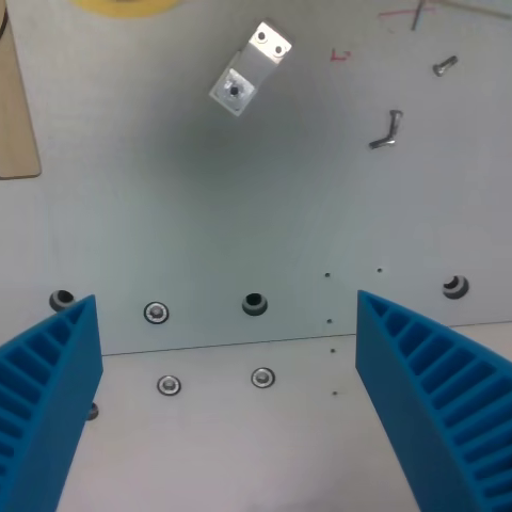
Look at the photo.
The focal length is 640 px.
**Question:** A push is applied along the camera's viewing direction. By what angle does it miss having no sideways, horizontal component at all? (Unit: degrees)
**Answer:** about 21 degrees

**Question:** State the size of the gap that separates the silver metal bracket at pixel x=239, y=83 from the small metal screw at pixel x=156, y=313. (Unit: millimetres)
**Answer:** about 142 millimeters

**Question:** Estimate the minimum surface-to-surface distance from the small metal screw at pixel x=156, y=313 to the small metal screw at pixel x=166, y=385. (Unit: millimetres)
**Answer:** about 44 millimeters

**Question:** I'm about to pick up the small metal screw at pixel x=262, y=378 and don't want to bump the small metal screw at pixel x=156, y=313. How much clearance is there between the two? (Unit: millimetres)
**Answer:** about 76 millimeters

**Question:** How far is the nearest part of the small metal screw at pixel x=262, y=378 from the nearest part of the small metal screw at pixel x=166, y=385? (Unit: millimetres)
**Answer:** about 52 millimeters

